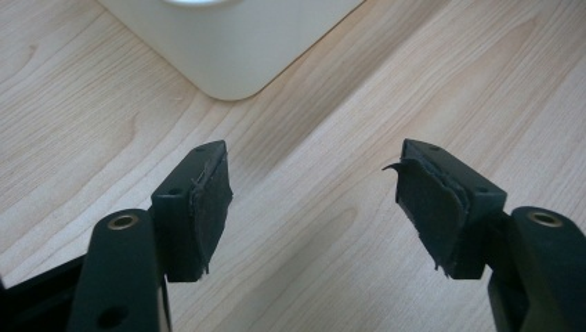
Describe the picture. Two black gripper fingers with worn pads are held open over a light wood-grain surface, with part of a smooth white object at the top.
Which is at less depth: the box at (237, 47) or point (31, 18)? box at (237, 47)
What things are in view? A white rounded container, a wood-grain surface and two black gripper fingers.
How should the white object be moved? Grip it gently by its edge.
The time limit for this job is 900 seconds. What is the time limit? The time limit is 900 seconds.
